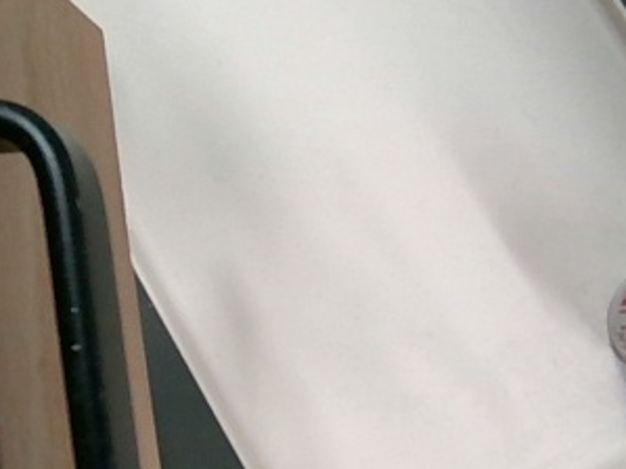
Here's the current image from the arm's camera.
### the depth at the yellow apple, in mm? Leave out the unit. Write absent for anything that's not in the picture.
absent

### please estimate depth for the point at <283, 26>
Use mm. Leave out the unit.
425

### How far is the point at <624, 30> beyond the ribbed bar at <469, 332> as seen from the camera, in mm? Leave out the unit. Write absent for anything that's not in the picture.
absent

### Compared with the point at <9, 336>, is the handle bar farther from the camera? True or false? Write absent for anything that's not in the picture.
False

